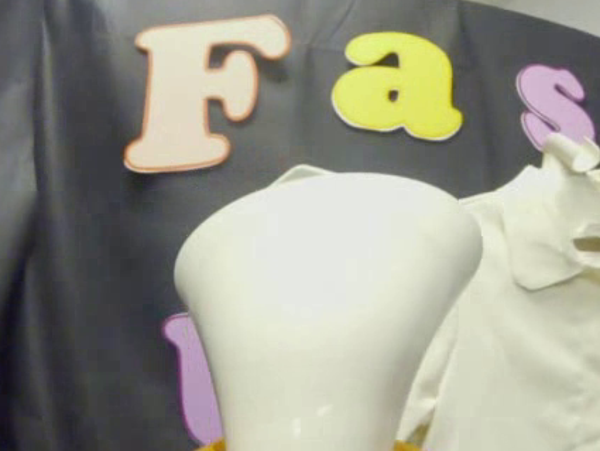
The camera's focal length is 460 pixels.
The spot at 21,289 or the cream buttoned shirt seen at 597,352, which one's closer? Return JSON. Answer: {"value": "cream buttoned shirt seen at 597,352"}
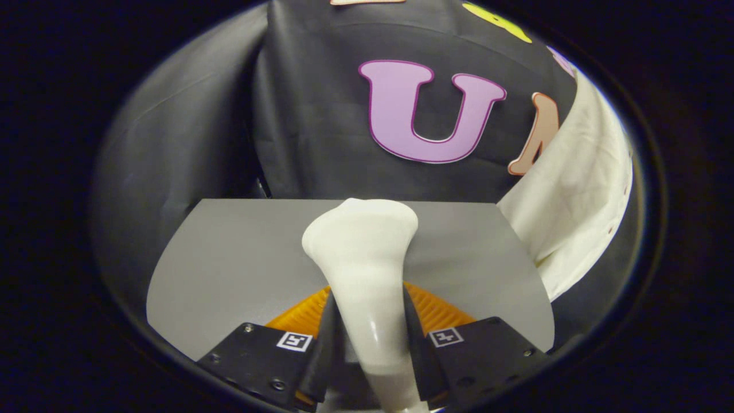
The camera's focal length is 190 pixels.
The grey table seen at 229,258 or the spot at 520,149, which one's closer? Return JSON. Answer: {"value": "grey table seen at 229,258"}
